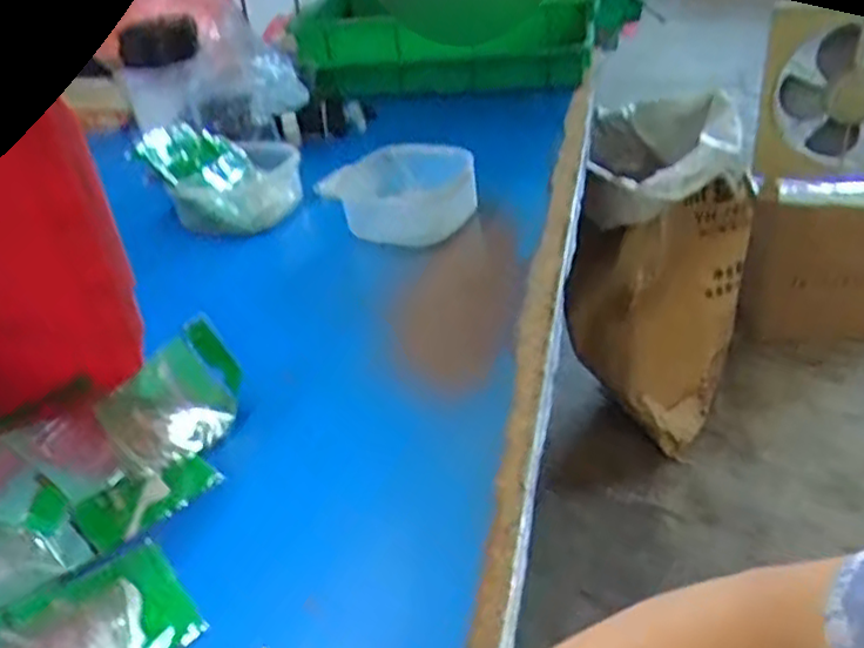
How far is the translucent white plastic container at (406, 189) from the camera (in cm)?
111.0
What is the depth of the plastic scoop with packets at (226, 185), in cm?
115.2
